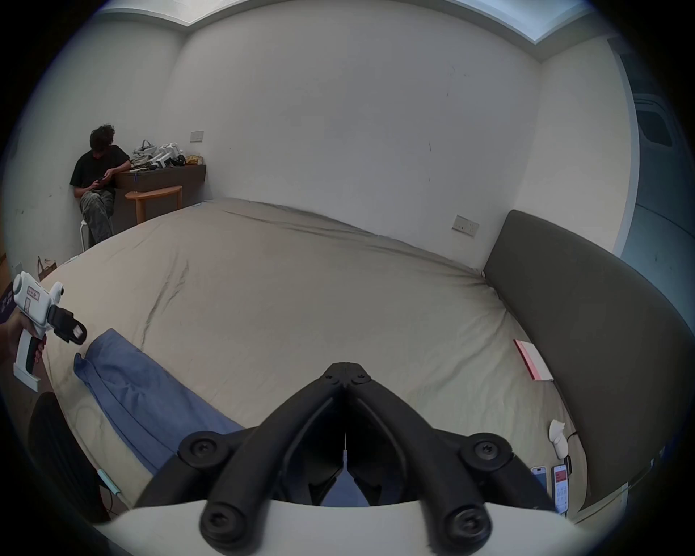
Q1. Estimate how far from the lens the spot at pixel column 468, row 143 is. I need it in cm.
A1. 91.5 cm

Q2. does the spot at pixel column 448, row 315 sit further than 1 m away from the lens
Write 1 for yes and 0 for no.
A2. 0

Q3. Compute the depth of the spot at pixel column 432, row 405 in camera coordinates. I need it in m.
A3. 0.354 m

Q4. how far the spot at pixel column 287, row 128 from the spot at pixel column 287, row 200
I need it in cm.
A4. 49.5 cm

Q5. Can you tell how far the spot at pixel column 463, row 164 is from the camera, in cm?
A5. 98.2 cm

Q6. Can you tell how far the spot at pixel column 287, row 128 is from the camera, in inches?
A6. 41.9 in

